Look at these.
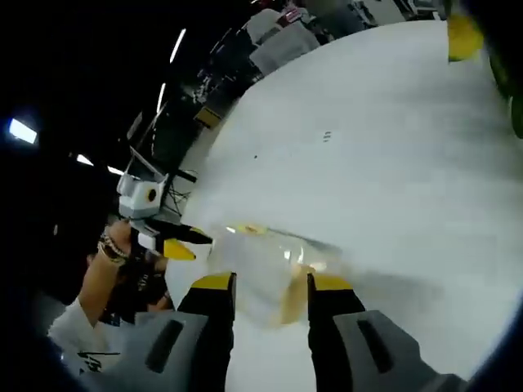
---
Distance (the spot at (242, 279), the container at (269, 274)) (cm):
7
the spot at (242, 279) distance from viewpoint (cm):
30
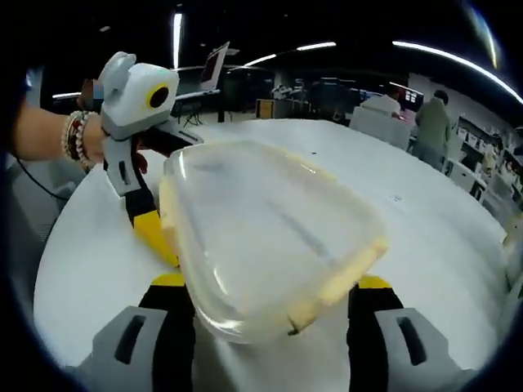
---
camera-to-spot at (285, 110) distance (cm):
493
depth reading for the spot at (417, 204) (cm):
24
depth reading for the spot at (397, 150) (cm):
60
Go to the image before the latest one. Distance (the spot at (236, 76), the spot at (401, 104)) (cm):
533
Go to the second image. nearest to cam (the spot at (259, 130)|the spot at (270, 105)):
spot at (259, 130)
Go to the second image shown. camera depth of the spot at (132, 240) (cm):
15
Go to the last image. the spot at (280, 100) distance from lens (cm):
470
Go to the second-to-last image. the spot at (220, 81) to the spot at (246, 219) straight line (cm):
547
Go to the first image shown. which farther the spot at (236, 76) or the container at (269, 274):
spot at (236, 76)
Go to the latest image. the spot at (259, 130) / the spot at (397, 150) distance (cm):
61
